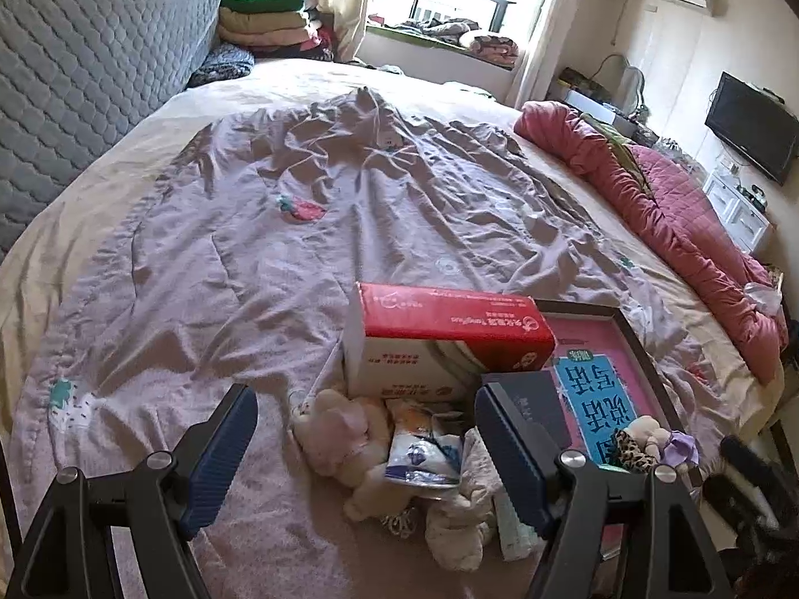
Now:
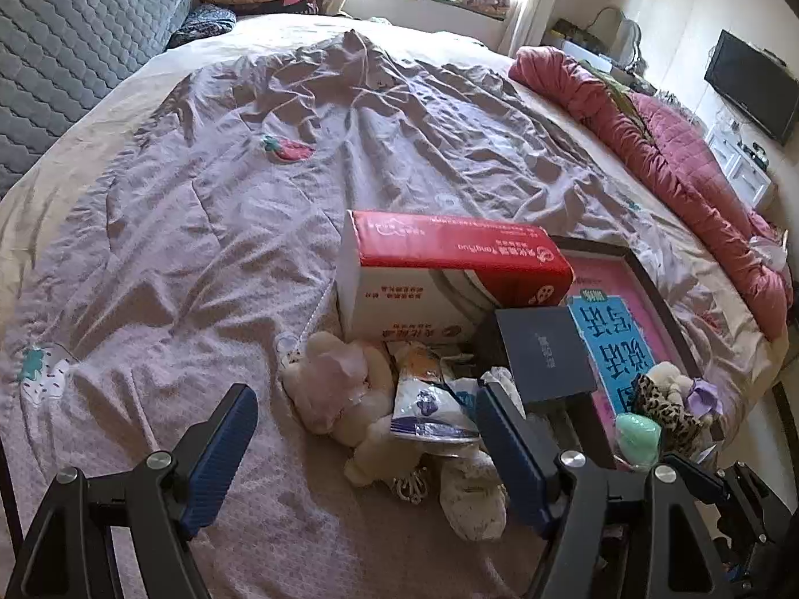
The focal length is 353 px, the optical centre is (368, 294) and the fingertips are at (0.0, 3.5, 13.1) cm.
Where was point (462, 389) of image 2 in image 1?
[448, 444]
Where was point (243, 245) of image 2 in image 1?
[259, 304]
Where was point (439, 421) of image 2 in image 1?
[426, 470]
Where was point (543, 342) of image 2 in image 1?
[524, 403]
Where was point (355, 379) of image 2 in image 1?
[356, 432]
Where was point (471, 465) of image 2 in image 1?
[452, 507]
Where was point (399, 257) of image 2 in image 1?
[399, 329]
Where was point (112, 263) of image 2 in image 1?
[138, 308]
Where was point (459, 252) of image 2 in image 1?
[451, 325]
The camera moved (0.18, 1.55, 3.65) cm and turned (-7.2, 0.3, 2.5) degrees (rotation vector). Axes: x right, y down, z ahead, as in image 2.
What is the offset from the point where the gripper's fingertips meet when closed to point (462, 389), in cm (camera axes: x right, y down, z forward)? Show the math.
Match in image 1: (448, 444)
Lens distortion: too large to triangulate
Estimated depth ≈ 18.6 cm
Right of the camera ≈ 5.2 cm
Down from the camera ≈ 5.3 cm
Offset = (right, down, depth) − fingertips = (5.2, 5.3, 18.6) − (0.0, 3.5, 13.1) = (5.2, 1.8, 5.5) cm
Would closing now pinch that exact spot? no
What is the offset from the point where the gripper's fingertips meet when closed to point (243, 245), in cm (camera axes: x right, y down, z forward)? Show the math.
Match in image 1: (259, 304)
Lens distortion: too large to triangulate
Estimated depth ≈ 29.5 cm
Right of the camera ≈ -11.1 cm
Down from the camera ≈ -4.4 cm
Offset = (right, down, depth) − fingertips = (-11.1, -4.4, 29.5) − (0.0, 3.5, 13.1) = (-11.1, -7.9, 16.4) cm
Would closing now pinch that exact spot? no
